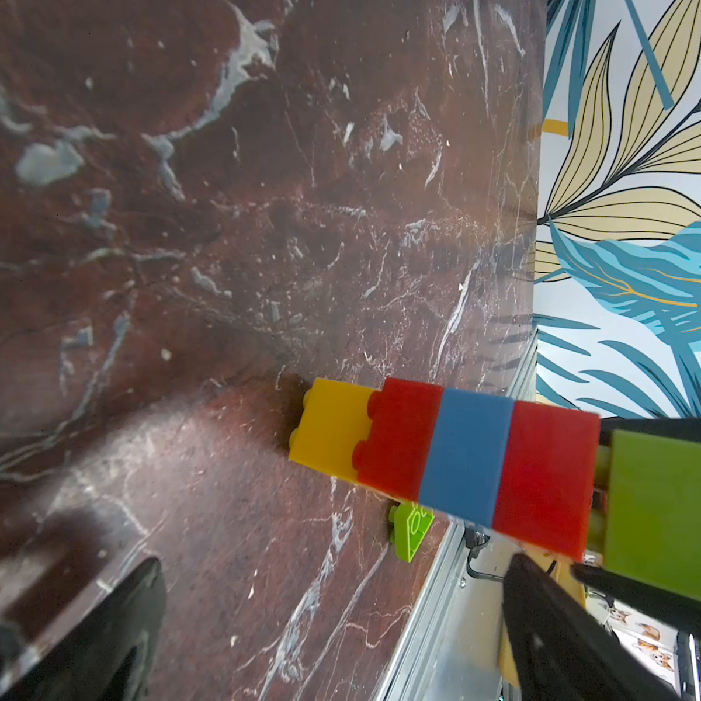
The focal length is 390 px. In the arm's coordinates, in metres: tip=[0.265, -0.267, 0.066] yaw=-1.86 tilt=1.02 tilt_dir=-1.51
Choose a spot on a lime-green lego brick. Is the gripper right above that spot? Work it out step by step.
Lime-green lego brick: pixel (660, 480)
Where the gripper would land: (199, 506)
Offset right in the image ≈ 0.042 m
Offset up in the image ≈ 0.022 m
Image right, in the arm's axes = (cos(yaw), sin(yaw)) = (cos(-1.86), sin(-1.86)) = (-0.285, -0.958)
Image up, in the arm's axes = (-sin(yaw), cos(yaw)) = (0.958, -0.285)
Move = offset right × image right + offset up × image up = 0.042 × (-0.285, -0.958) + 0.022 × (0.958, -0.285) = (0.009, -0.047) m
New position = tip + move = (0.265, -0.267) + (0.009, -0.047) = (0.274, -0.314) m
Length of the move = √(0.009² + (-0.047)²) = 0.048 m
Lined up (within 0.02 m)? 0.048 ≥ 0.02, so no
